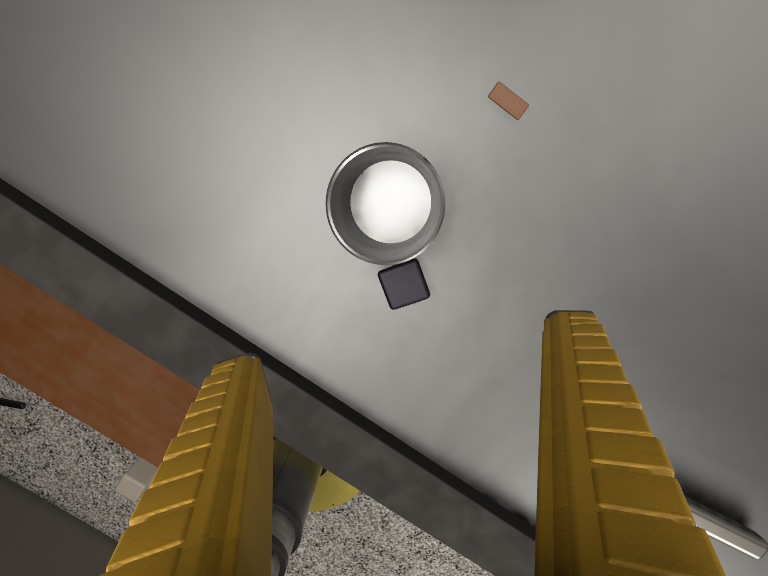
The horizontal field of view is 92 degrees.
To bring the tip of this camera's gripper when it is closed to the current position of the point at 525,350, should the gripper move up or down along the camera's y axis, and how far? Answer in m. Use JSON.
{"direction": "down", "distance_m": 0.035}

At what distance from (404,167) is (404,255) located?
4.28 inches

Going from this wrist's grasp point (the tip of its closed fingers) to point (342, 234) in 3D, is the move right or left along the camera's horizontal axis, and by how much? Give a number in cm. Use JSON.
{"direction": "left", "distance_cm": 4.1}

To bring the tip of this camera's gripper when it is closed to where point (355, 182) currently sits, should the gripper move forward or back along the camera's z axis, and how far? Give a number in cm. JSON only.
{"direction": "forward", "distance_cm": 19.7}

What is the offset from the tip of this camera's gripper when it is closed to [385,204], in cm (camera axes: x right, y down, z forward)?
(-0.6, -11.5, 20.0)

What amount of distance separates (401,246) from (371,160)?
80mm

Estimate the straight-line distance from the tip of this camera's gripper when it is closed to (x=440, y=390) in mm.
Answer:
272

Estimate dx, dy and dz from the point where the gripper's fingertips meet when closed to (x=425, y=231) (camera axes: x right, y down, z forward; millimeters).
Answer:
(29, -82, 163)

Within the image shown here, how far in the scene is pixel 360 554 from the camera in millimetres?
1501

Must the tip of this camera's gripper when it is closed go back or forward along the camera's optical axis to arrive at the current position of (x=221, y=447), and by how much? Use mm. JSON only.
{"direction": "back", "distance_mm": 68}

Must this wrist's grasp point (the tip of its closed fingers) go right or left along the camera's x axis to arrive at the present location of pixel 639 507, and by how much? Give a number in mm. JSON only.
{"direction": "right", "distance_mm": 33}

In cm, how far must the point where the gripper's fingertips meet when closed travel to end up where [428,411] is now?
28.5

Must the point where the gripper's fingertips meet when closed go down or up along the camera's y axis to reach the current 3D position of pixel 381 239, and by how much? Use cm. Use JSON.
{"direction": "up", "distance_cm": 8.1}

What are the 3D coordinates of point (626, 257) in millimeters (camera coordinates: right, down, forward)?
(241, -30, 369)

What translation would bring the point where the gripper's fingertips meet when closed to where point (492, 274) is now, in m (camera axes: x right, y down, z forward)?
(0.104, -0.046, 0.216)

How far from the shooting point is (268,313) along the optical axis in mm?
408

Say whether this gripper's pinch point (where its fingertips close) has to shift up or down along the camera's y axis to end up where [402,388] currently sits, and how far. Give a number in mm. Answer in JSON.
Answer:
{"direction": "down", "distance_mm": 81}

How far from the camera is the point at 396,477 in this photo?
0.420 meters

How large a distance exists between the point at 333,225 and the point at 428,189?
12.0 cm

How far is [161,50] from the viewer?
34.9 centimetres
